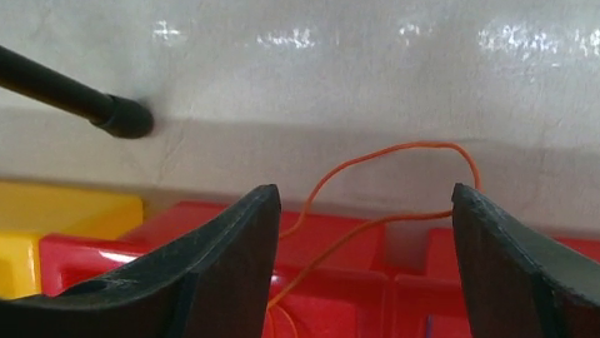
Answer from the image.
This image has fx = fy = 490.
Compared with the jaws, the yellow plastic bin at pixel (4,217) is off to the left.
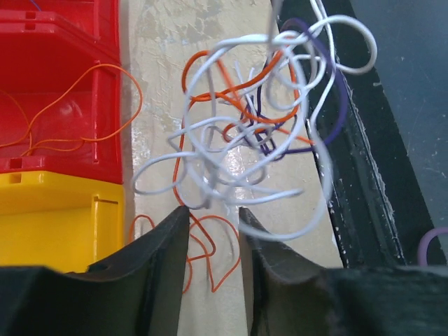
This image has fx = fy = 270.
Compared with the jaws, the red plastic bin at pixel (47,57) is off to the left.
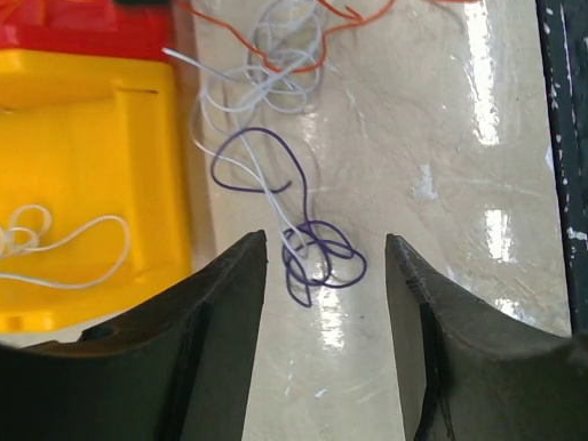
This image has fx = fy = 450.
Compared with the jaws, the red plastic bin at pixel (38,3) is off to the left.
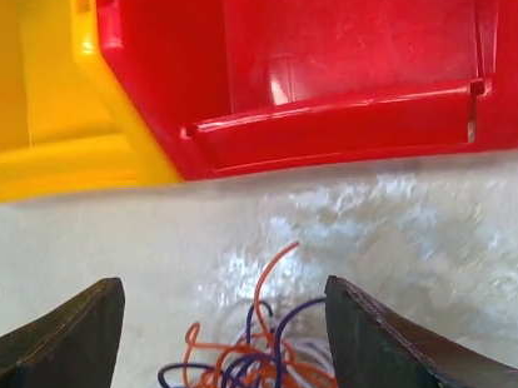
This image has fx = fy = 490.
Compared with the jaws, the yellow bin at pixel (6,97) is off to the left.
